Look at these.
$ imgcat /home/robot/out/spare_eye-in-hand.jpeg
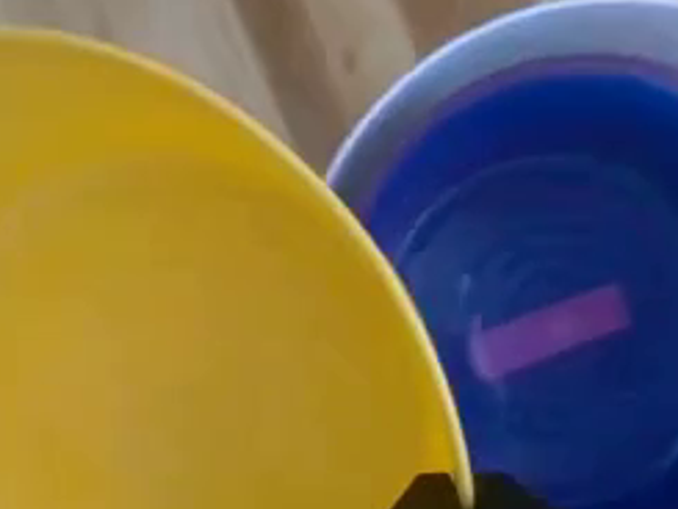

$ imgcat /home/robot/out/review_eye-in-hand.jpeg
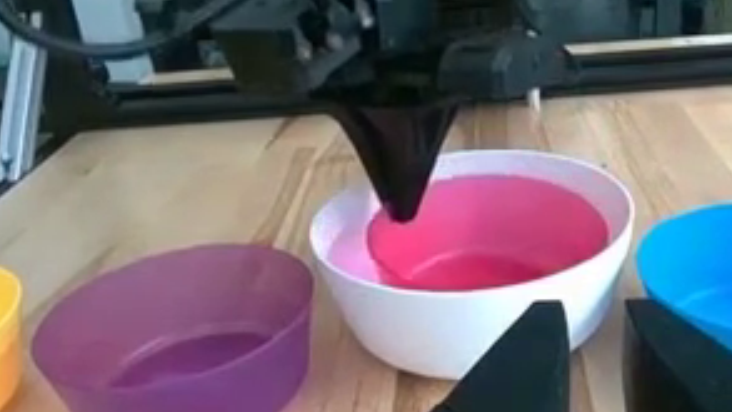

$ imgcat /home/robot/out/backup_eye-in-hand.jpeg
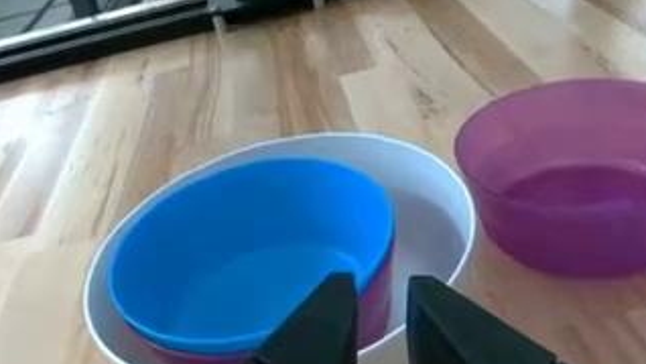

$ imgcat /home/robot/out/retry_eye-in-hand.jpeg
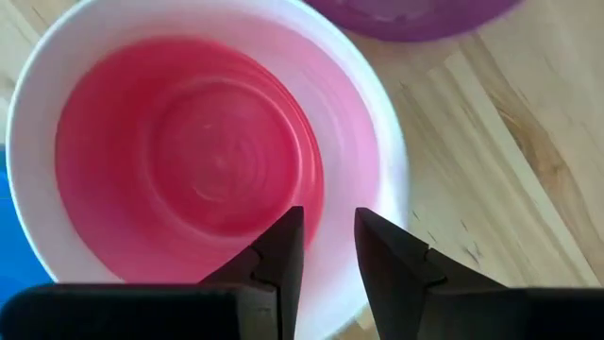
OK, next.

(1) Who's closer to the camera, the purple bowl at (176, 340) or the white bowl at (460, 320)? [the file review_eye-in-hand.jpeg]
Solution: The white bowl.
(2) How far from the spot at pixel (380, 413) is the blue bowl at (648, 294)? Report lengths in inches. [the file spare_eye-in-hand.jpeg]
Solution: About 5.3 inches.
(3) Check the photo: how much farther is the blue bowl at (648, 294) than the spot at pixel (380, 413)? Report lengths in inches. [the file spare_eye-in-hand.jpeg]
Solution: About 4.3 inches.
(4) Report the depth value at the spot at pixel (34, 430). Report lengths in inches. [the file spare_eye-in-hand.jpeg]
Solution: About 5.9 inches.
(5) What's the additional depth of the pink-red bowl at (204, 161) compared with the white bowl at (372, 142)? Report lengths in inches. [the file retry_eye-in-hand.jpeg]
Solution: About 1.6 inches.
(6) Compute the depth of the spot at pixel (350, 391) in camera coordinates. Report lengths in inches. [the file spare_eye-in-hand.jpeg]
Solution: About 5.2 inches.
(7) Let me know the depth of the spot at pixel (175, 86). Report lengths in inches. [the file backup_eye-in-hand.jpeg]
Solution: About 24.7 inches.
